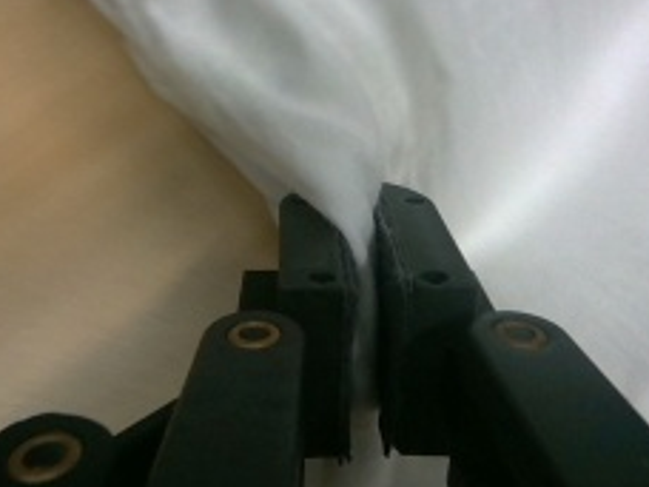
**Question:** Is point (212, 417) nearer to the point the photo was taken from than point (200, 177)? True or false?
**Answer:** true

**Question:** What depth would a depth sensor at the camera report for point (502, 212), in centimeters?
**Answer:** 13 centimeters

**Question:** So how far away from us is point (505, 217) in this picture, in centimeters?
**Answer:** 13 centimeters

